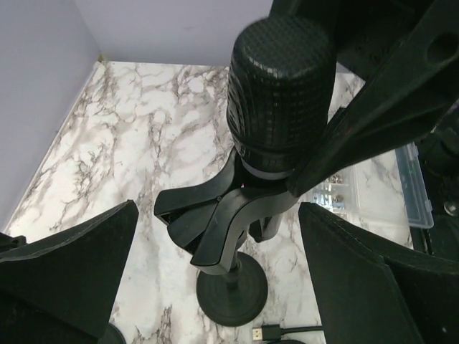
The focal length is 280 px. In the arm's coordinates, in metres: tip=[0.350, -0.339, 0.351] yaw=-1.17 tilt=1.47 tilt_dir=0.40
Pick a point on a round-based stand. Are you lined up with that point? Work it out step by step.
Round-based stand: at (232, 304)
Spot straight below the gripper: (219, 210)
Offset right in the picture ≈ -0.017 m, ignoring height (the point only appears right of the landing spot because of the viewpoint)
Offset up in the picture ≈ 0.004 m
Picture right, in the arm's axes = (cos(yaw), sin(yaw)) = (cos(-1.17), sin(-1.17)) = (0.390, -0.921)
Picture up, in the arm's axes = (-sin(yaw), cos(yaw)) = (0.921, 0.390)
Move = offset right × picture right + offset up × picture up = -0.017 × (0.390, -0.921) + 0.004 × (0.921, 0.390) = (-0.003, 0.017) m
New position = tip + move = (0.350, -0.339) + (-0.003, 0.017) = (0.347, -0.322) m
Distance to move = √((-0.003)² + 0.017²) = 0.017 m
Lined up (within 0.02 m)? 0.017 < 0.02, so yes
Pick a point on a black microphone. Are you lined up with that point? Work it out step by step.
Black microphone: at (281, 79)
Spot straight below the gripper: (219, 210)
Offset right in the picture ≈ 0.029 m
Offset up in the picture ≈ 0.009 m
Picture right, in the arm's axes = (cos(yaw), sin(yaw)) = (cos(-1.17), sin(-1.17)) = (0.390, -0.921)
Picture up, in the arm's axes = (-sin(yaw), cos(yaw)) = (0.921, 0.390)
Move = offset right × picture right + offset up × picture up = 0.029 × (0.390, -0.921) + 0.009 × (0.921, 0.390) = (0.020, -0.023) m
New position = tip + move = (0.350, -0.339) + (0.020, -0.023) = (0.370, -0.362) m
Distance to move = √(0.020² + (-0.023)²) = 0.030 m
Lined up (within 0.02 m)? 0.030 ≥ 0.02, so no
